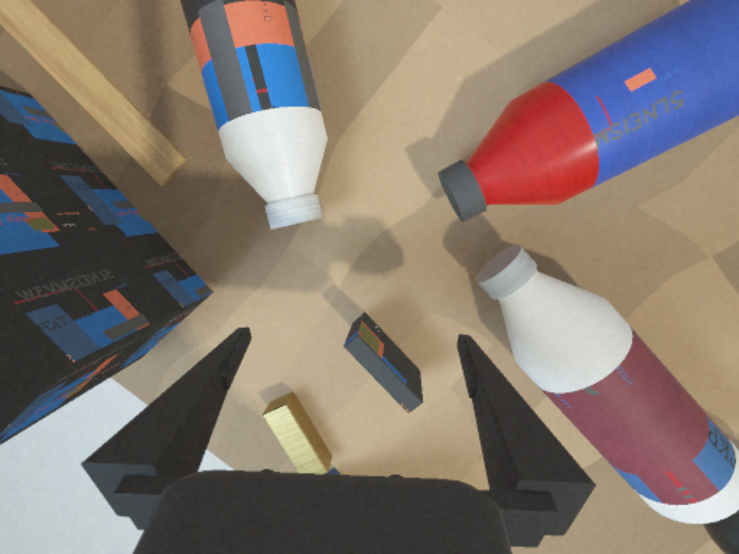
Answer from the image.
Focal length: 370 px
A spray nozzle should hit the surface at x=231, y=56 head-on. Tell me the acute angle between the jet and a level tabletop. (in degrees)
~86 deg.
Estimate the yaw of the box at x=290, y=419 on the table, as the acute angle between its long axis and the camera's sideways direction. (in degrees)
~62 deg.
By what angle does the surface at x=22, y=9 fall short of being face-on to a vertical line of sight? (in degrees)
~0 deg.
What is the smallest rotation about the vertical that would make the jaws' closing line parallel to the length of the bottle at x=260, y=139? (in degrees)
~76 deg.
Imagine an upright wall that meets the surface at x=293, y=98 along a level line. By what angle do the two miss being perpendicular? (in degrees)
~46 deg.
